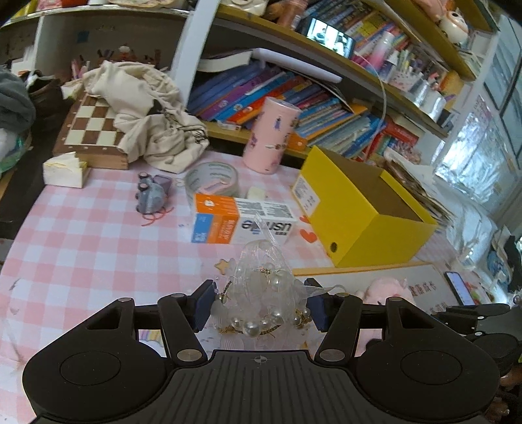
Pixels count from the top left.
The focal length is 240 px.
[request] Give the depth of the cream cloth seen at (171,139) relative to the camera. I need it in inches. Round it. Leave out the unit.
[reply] 16
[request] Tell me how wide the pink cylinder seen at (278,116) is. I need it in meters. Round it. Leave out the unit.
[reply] 0.08
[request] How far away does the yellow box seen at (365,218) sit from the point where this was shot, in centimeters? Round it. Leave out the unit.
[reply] 34
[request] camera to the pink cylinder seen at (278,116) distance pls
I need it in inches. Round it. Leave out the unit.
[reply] 18
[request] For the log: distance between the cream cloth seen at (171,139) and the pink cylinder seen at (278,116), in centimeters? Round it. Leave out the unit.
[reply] 22
